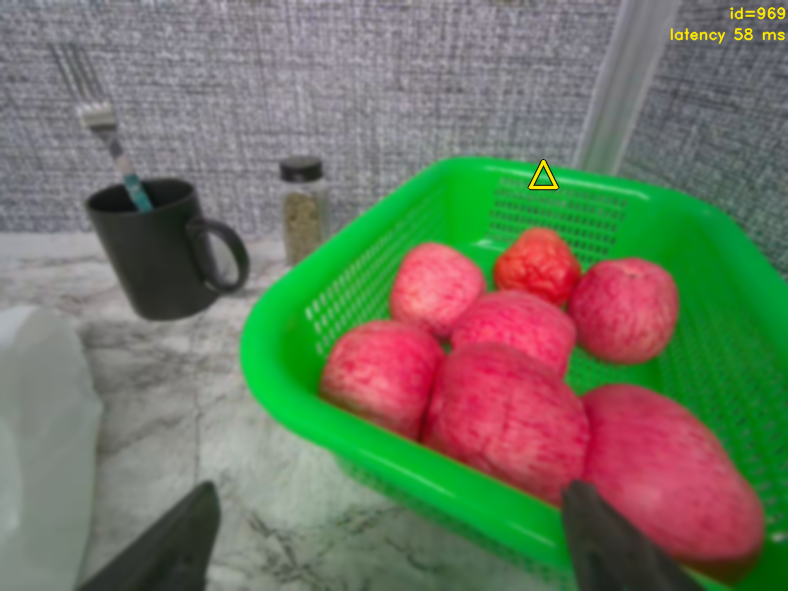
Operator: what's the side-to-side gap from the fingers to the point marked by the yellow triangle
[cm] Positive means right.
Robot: 15.8
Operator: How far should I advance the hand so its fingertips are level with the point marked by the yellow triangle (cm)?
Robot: 33.0
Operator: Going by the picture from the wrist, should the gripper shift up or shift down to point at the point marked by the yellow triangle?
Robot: up
